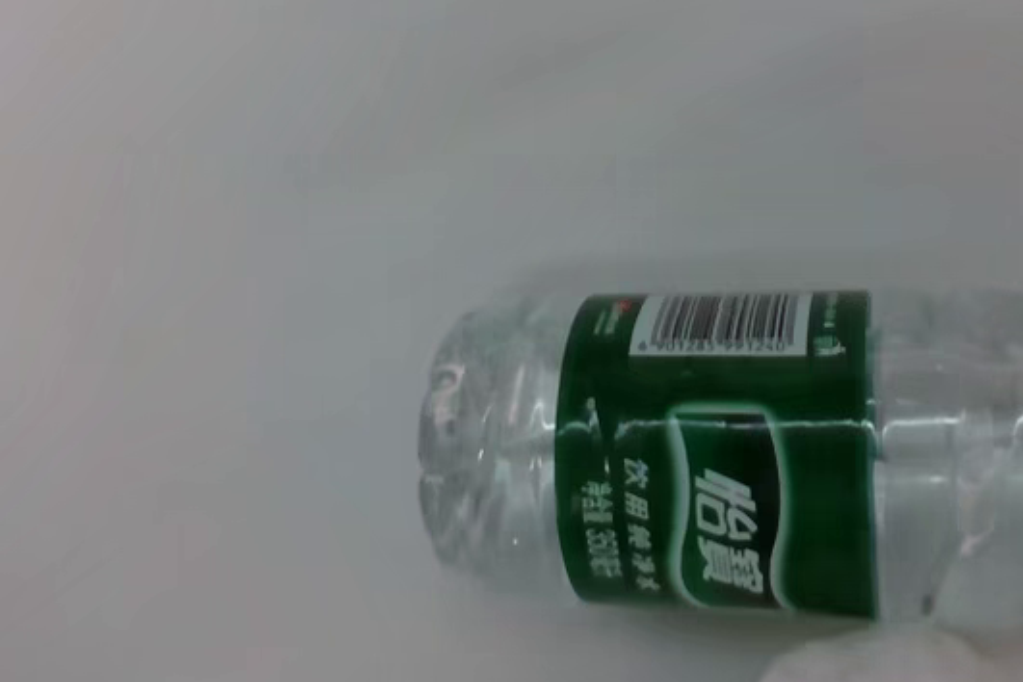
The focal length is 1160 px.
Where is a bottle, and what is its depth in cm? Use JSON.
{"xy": [966, 459], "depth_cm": 19.4}
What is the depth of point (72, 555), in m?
0.279
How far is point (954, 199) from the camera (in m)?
0.274
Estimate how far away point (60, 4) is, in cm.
38.6
